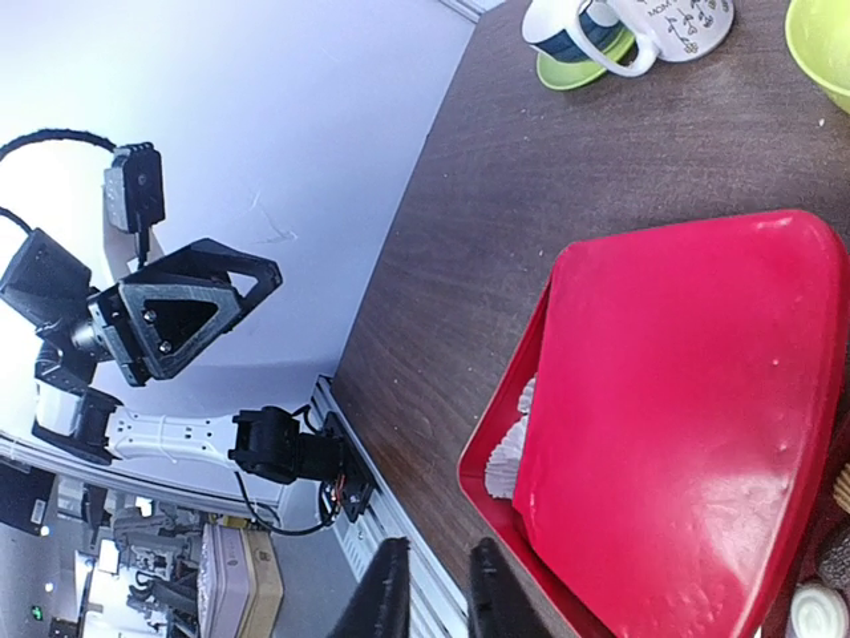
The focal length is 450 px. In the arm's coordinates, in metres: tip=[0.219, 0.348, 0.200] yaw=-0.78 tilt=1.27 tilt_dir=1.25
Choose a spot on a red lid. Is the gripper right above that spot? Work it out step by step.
Red lid: at (695, 338)
Going straight down, the gripper lands at: (674, 544)
Offset right in the picture ≈ 0.035 m
Offset up in the picture ≈ 0.074 m
Picture right, in the arm's axes = (cos(yaw), sin(yaw)) = (cos(-0.78), sin(-0.78)) = (0.711, -0.703)
Picture up, in the arm's axes = (-sin(yaw), cos(yaw)) = (0.703, 0.711)
Move = offset right · picture right + offset up · picture up = 0.035 · (0.711, -0.703) + 0.074 · (0.703, 0.711) = (0.077, 0.028) m
Goal = tip + move = (0.219, 0.348) + (0.077, 0.028) = (0.296, 0.376) m
Distance to move = √(0.077² + 0.028²) = 0.082 m
Lined up (within 0.02 m)? 0.082 ≥ 0.02, so no
